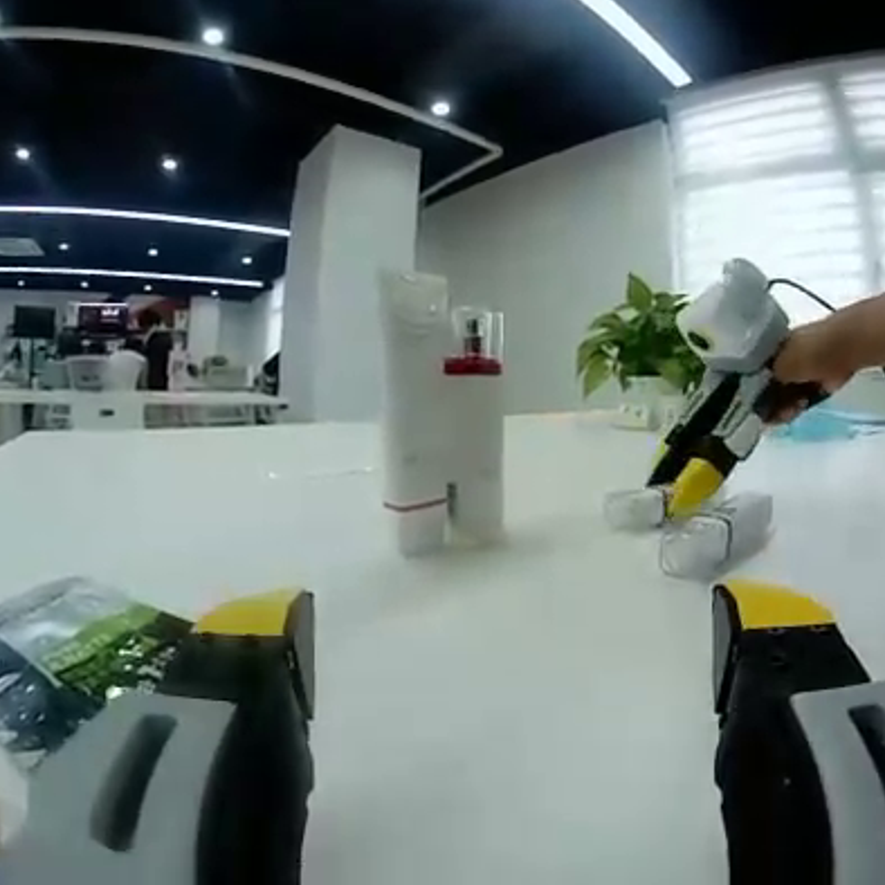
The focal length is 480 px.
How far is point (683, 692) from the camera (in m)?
0.135
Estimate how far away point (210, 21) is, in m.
1.706
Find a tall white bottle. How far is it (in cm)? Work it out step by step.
Position in the image: (412, 299)
Edges: (382, 413), (441, 413)
Size in pixels = 441 - 382 = 59 px
Real size ~ 3.8 cm
Distance = focal length * real size / size in pixels = 480 * 3.8 / 59 = 30.9 cm
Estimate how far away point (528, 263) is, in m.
3.340
